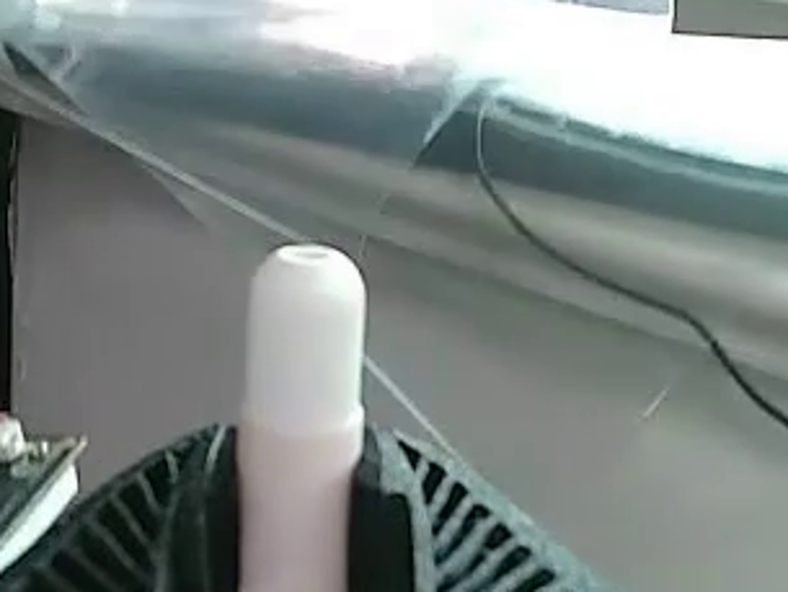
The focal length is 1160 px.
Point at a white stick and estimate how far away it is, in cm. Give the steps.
Position in the image: (306, 329)
Opposite edges: (242, 567), (346, 572)
Span in pixels = sqrt((346 - 242)**2 + (572 - 567)**2) = 104 px
True span ~ 1.1 cm
Depth = focal length * true span / span in pixels = 1160 * 1.1 / 104 = 12.3 cm
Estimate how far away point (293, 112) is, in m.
0.445
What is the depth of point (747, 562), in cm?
39.5
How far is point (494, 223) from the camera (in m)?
0.405
